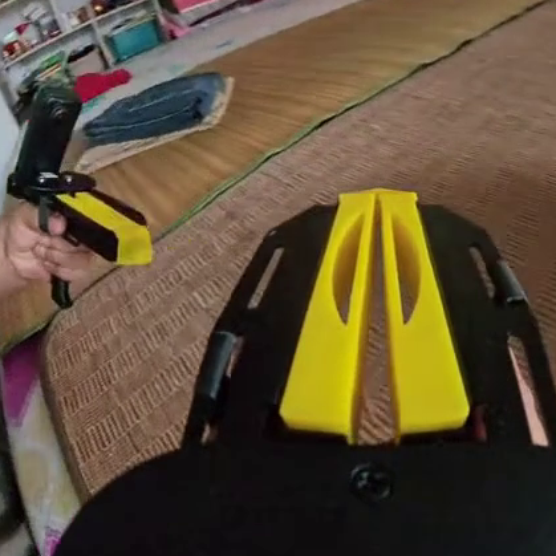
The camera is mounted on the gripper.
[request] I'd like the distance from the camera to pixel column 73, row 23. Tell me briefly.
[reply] 3.31 meters or so.
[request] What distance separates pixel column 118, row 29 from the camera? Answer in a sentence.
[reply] I'd estimate 3.57 meters.
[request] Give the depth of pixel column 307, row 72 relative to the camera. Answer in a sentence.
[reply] The camera is 1.40 meters from pixel column 307, row 72.
